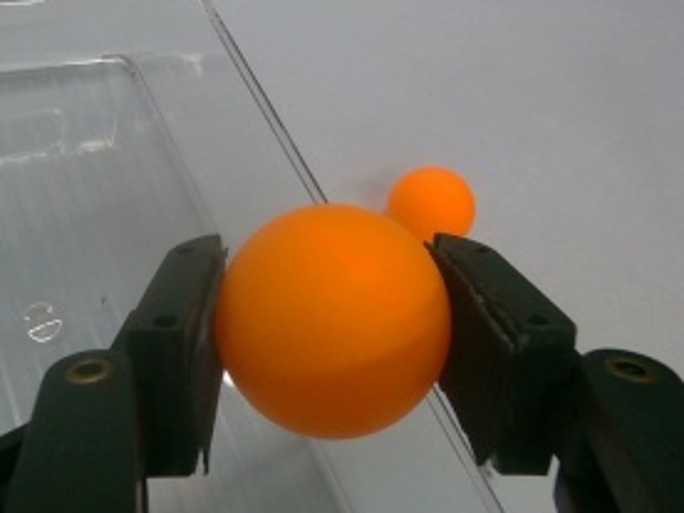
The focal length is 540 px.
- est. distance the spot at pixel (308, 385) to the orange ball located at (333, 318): 12 mm
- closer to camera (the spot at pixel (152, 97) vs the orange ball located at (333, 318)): The orange ball located at (333, 318)
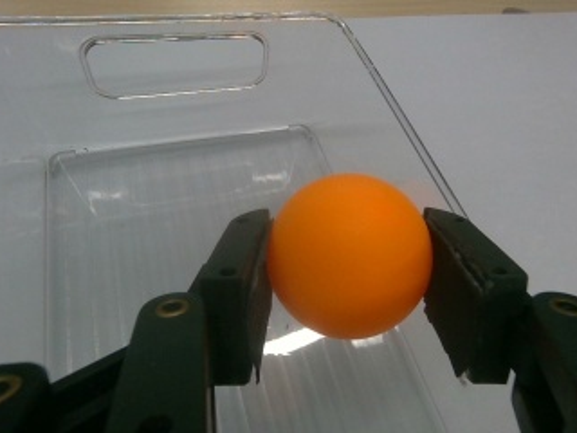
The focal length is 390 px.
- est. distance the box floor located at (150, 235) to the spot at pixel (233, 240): 129 mm
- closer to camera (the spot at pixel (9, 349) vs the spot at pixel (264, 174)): The spot at pixel (9, 349)
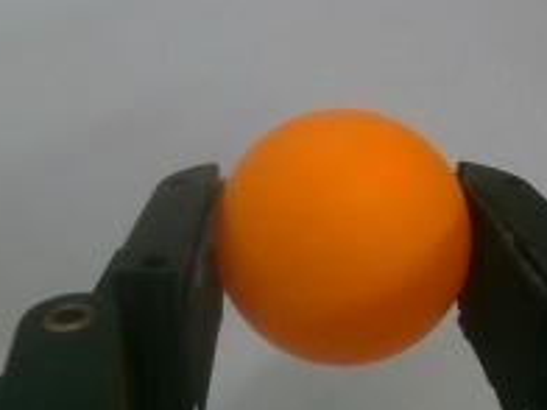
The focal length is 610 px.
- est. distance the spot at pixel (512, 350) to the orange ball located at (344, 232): 26 mm
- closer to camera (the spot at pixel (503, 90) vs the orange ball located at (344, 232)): The orange ball located at (344, 232)
